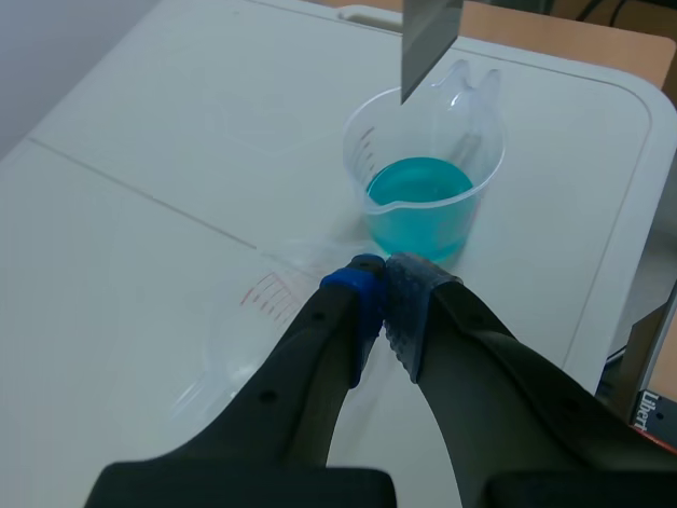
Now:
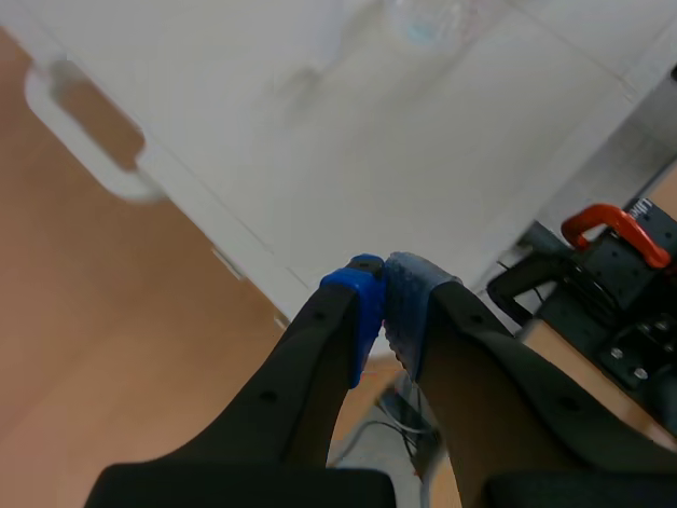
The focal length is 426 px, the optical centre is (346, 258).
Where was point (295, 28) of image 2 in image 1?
[197, 423]
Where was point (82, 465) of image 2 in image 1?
out of view
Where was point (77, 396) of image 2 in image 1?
out of view
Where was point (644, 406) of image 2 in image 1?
out of view
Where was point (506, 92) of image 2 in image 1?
[438, 446]
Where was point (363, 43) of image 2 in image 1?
hidden
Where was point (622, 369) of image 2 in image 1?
out of view
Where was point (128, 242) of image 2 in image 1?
out of view
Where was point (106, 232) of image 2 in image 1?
out of view
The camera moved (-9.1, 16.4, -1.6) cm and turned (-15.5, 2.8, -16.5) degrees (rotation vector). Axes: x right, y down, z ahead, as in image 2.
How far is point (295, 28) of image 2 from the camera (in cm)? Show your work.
In image 1: (197, 423)
Lens distortion: small
Corrected for the turn = (197, 423) rotated by (15.5, -2.8, 16.5) degrees = (158, 254)
Shift in y = 254 - 28 = 226 px
Pixels from centre = 254 - 258 = -4 px
Depth = (focal length * move down - pixels from centre * move ahead) / shift = (426 * 16.4 - (-4) * (-1.6)) / 226 = (6986.4 - 6.4) / 226 = 6980 / 226 = 30.9 cm
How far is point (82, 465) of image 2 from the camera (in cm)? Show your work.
In image 1: out of view, so can't triangulate
Depth by eye ≈ 45.0 cm
